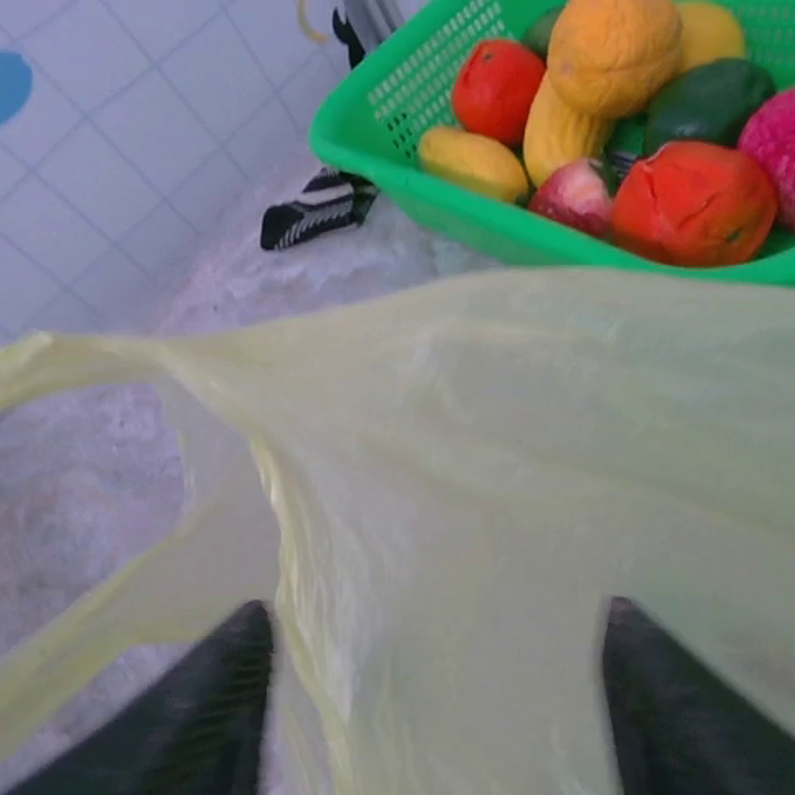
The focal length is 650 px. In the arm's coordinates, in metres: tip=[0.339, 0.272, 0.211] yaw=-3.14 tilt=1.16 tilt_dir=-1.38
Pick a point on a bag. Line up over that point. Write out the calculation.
Bag: at (587, 462)
Where the gripper would land: (650, 791)
Offset right in the image ≈ 0.003 m
Offset up in the image ≈ 0.113 m
Image right, in the arm's axes = (cos(yaw), sin(yaw)) = (cos(-3.14), sin(-3.14)) = (-1.000, -0.002)
Image up, in the arm's axes = (-sin(yaw), cos(yaw)) = (0.002, -1.000)
Move = offset right * image right + offset up * image up = 0.003 * (-1.000, -0.002) + 0.113 * (0.002, -1.000) = (-0.003, -0.113) m
Target = tip + move = (0.339, 0.272) + (-0.003, -0.113) = (0.336, 0.159) m
Length of the move = sqrt((-0.003)^2 + (-0.113)^2) = 0.113 m
Lined up to begin with (within 0.02 m)? 0.113 >= 0.02, so no
